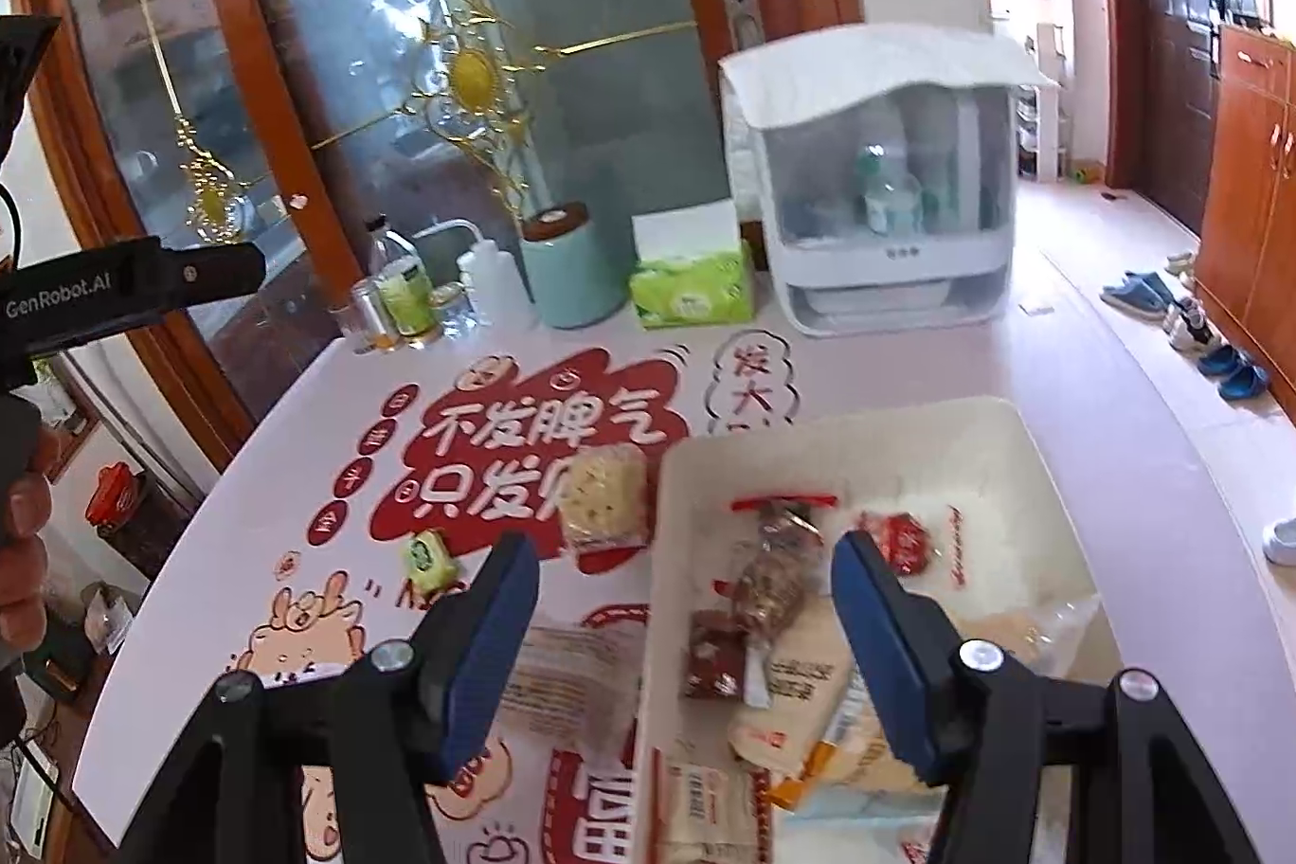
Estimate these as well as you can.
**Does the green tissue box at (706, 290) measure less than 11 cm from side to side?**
yes

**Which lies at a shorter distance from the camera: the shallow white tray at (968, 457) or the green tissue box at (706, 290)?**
Pretty sure it's the shallow white tray.

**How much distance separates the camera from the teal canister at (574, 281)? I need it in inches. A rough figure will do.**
Roughly 27 in from the viewpoint.

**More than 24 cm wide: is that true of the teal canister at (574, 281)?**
no

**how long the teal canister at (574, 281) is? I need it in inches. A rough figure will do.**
I'd say 6 in.

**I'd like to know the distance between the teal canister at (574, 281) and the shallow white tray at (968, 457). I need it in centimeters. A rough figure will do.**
The distance is about 48 cm.

